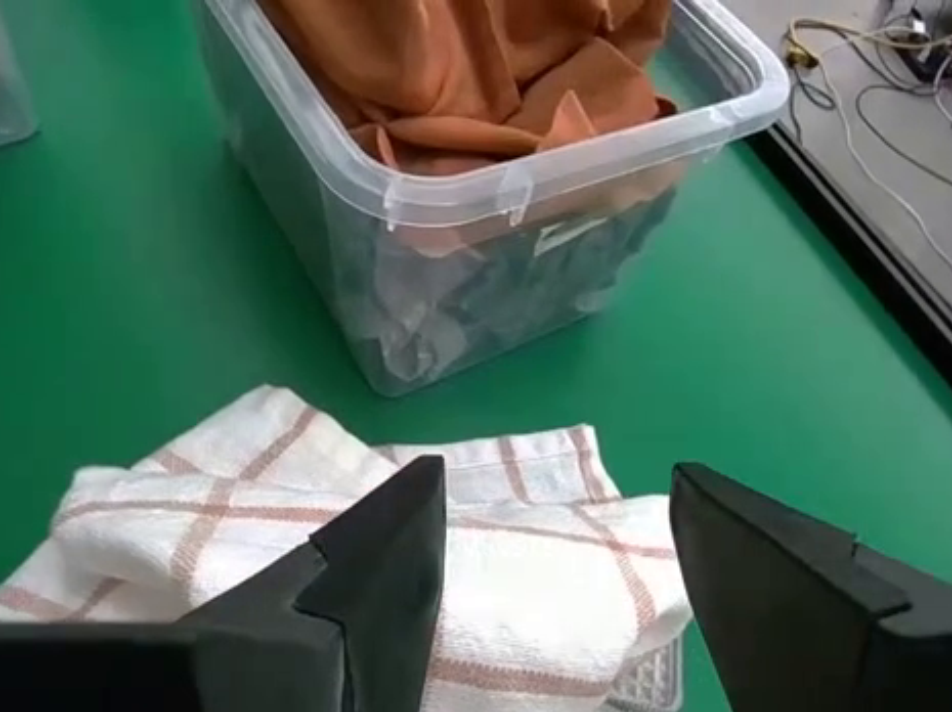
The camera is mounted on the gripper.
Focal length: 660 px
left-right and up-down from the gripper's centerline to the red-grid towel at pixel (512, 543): 1 centimetre left, 7 centimetres down
